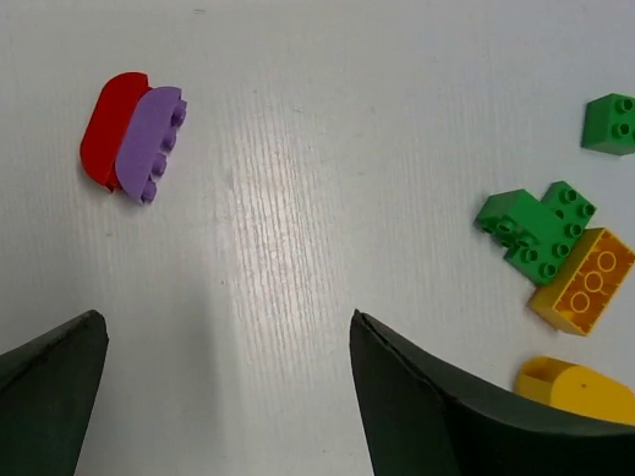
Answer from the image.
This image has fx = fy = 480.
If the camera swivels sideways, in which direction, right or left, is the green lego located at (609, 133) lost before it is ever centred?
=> Left
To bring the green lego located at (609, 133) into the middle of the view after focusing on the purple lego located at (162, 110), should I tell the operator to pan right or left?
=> Right
